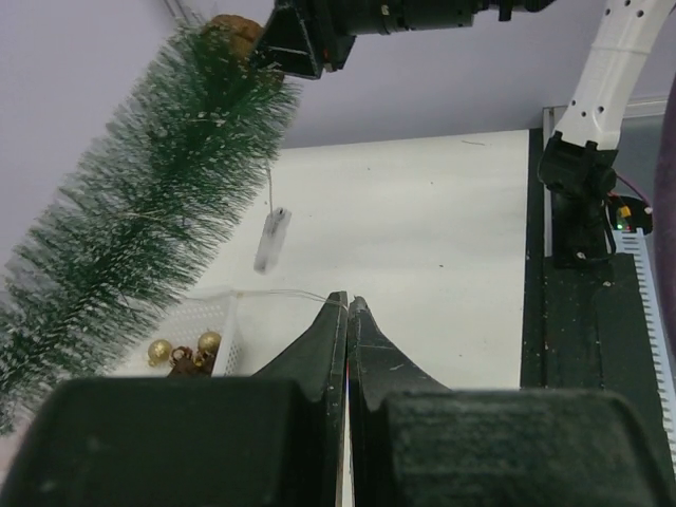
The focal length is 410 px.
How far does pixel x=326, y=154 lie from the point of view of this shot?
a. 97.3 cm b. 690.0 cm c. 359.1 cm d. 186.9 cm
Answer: a
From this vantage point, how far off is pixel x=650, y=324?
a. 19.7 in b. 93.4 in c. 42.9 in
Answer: a
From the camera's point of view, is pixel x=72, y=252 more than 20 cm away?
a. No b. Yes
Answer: b
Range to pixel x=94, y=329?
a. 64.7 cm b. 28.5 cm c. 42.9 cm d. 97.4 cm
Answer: b
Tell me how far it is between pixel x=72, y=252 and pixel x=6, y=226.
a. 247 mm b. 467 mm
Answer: b
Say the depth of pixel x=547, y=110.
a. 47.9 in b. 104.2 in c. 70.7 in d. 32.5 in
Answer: d
